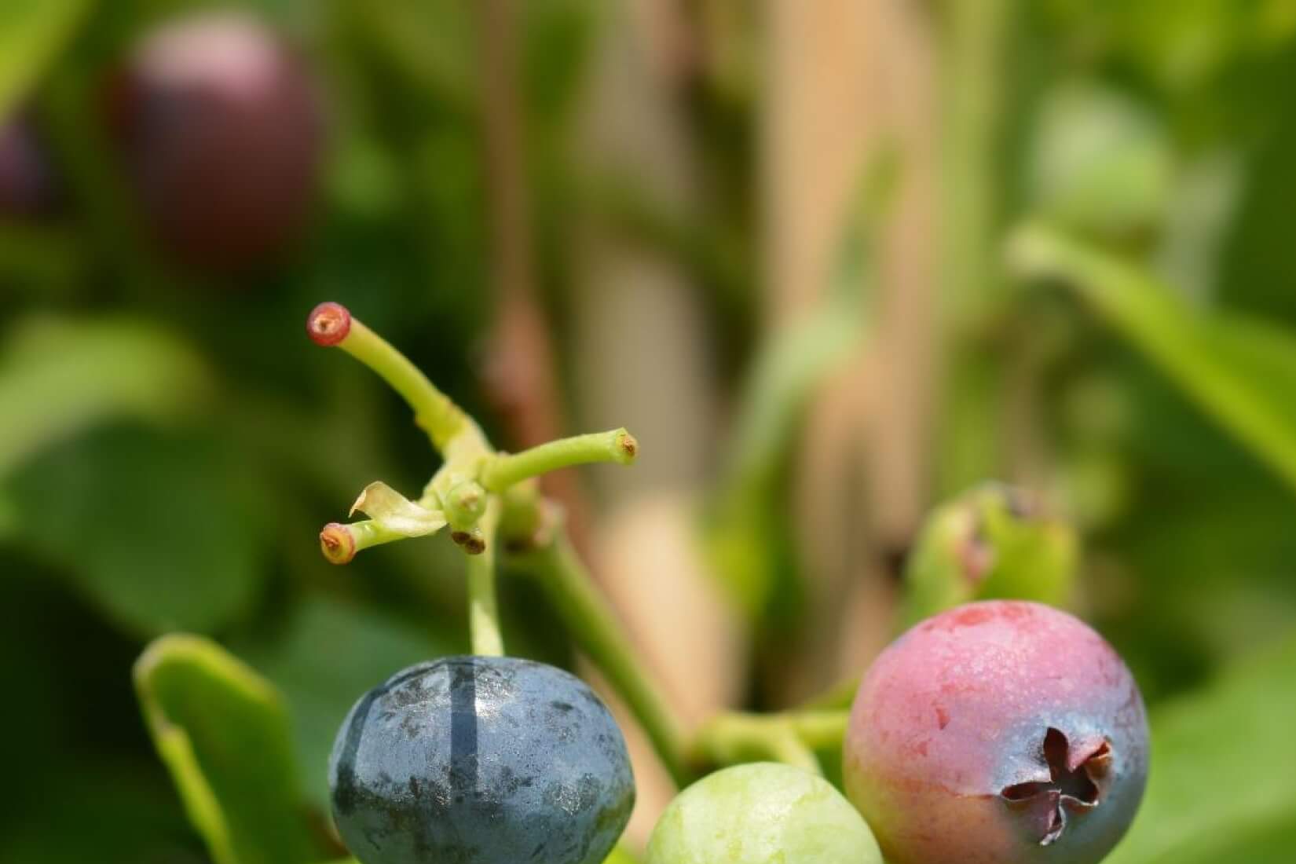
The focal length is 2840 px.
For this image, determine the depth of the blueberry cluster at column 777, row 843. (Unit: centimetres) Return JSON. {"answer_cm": 12.5}
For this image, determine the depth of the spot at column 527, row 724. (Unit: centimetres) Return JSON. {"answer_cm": 12.5}
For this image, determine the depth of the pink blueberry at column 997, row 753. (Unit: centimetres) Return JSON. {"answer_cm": 12.9}
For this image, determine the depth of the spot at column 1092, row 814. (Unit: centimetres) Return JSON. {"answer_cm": 13.0}
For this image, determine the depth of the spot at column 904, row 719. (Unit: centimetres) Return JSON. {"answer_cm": 13.1}
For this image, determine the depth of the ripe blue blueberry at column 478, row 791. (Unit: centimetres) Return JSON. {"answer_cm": 12.4}
